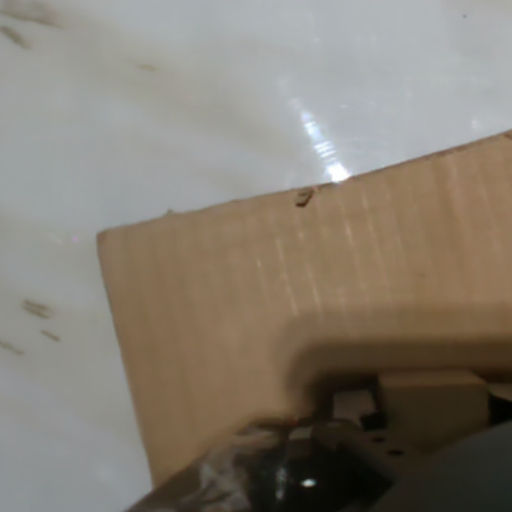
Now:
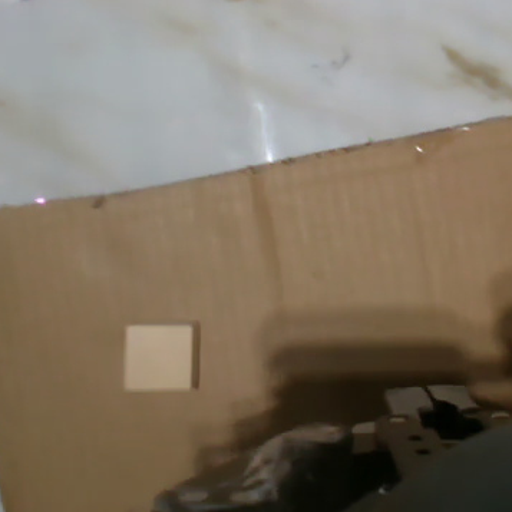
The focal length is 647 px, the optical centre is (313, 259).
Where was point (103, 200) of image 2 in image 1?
[312, 193]
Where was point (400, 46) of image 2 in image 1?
out of view
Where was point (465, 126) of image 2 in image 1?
out of view
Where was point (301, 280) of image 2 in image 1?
out of view
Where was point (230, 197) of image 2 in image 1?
[492, 174]
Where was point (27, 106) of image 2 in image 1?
[185, 67]
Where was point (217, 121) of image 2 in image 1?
[460, 63]
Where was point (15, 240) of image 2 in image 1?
[186, 261]
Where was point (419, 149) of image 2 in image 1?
out of view
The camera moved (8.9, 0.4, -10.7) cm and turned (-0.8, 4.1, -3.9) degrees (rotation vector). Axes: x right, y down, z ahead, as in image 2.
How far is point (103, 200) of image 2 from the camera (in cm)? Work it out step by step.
Match in image 1: (312, 193)
Lens distortion: small
With the camera's turn undone = (312, 193) rotated by (0.8, -4.1, 3.9) degrees = (270, 182)
Parallax in x = 270 - 103 = 167 px
Pixels from centre = 270 - 313 = -43 px
Depth = (focal length · move right - pixels from centre · move ahead) / parallax = (647 · 8.9 - (-43) · (-10.7)) / 167 = (5758.3 - 460.1) / 167 = 5298.2 / 167 = 31.7 cm
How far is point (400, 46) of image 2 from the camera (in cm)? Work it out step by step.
Match in image 1: out of view, so can't triangulate
Estimated depth ≈ 33.8 cm
